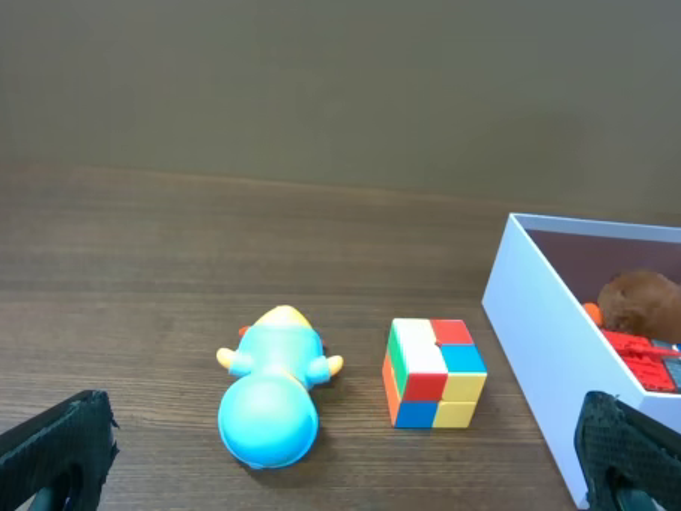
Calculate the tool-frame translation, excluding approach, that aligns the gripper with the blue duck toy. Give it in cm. left by 4.0 cm, down by 11.8 cm
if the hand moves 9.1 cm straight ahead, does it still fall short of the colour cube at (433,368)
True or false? true
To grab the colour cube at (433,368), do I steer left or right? right
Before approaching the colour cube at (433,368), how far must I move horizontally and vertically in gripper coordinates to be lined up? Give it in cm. right by 5.0 cm, down by 11.7 cm
